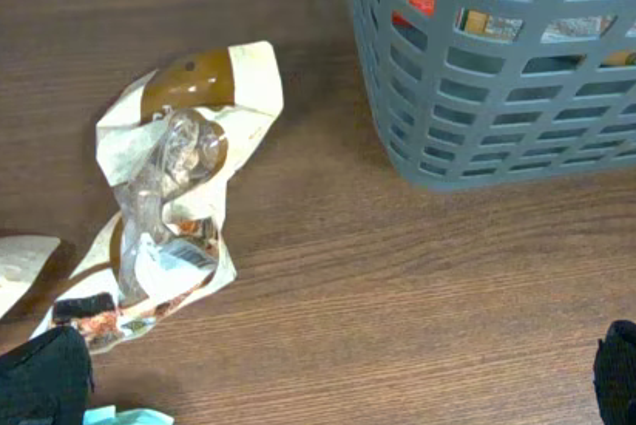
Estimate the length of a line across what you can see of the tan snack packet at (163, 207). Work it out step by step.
Physical span ≈ 19.6 cm
Edge pixels: (124, 340), (210, 51)
Span in pixels = √((210 - 124)² + (340 - 51)²) = 302 px
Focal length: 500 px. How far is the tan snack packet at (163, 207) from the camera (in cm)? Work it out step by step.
Distance = focal length · physical span / span in pixels = 500 · 19.6 / 302 = 32.5 cm
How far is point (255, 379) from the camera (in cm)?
30.0
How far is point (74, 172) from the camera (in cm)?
36.0
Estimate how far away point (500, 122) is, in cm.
25.6
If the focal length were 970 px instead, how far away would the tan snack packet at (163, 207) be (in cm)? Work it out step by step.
Distance = focal length · physical span / span in pixels = 970 · 19.6 / 302 = 63.0 cm
